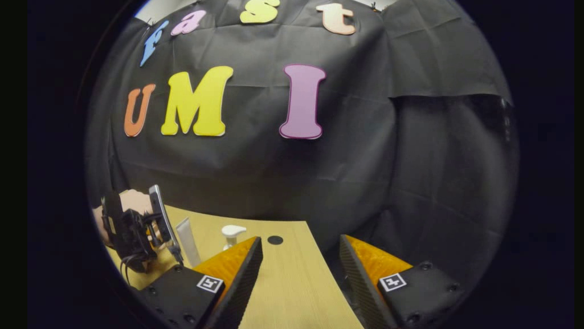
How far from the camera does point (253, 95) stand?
64.2 cm

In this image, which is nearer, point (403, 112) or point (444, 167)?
point (444, 167)

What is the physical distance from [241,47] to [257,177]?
0.605m

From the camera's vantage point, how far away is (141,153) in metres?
0.643

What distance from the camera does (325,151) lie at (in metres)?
0.708

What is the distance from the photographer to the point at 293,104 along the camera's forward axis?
2.144ft

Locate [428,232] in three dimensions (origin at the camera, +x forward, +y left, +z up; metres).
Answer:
(0.539, -0.529, -0.296)

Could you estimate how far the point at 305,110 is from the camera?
0.662 m

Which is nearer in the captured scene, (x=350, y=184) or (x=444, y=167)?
(x=444, y=167)

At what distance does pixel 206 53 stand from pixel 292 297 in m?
0.983

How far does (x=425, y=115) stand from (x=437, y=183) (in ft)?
1.005

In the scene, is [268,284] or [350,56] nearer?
[268,284]

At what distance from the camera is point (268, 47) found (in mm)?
610

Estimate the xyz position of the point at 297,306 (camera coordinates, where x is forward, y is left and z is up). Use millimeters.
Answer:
(300, -9, -357)

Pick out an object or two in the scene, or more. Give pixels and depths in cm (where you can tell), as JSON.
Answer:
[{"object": "bare tabletop", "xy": [295, 292], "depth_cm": 35.2}, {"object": "tube", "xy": [187, 240]}]

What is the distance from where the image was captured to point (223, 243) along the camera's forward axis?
21.33 inches

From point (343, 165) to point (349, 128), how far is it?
6.60 inches

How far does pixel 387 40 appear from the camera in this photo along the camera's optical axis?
65.2cm
